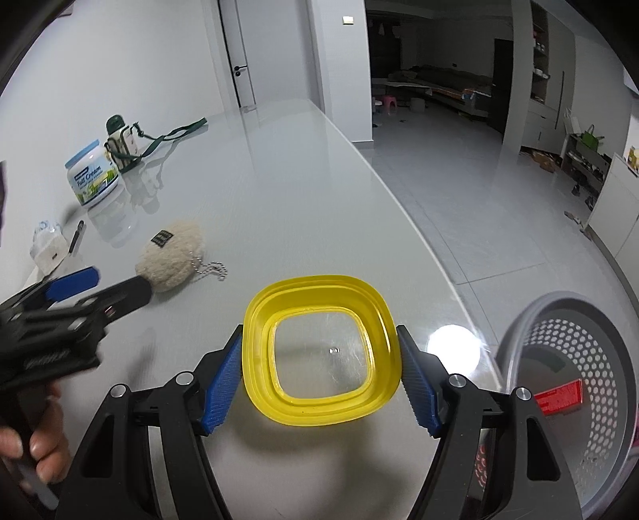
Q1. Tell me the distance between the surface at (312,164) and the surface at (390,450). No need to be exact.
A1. 34 cm

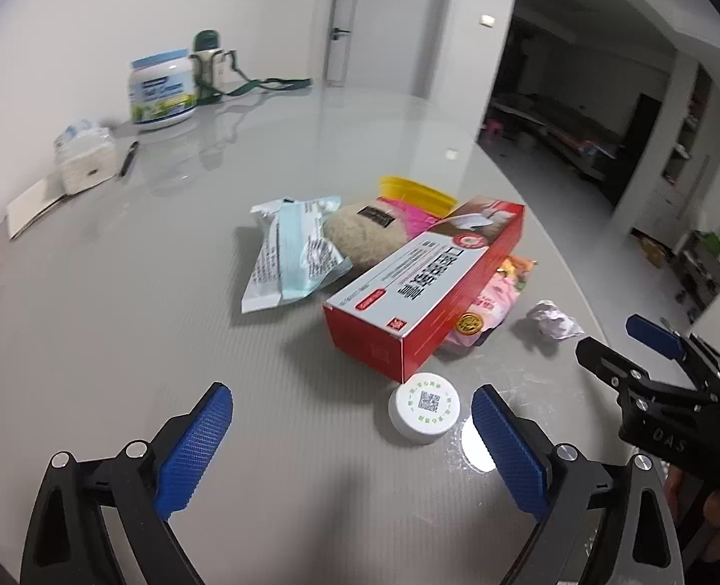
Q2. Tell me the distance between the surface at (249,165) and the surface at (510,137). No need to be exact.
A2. 465 cm

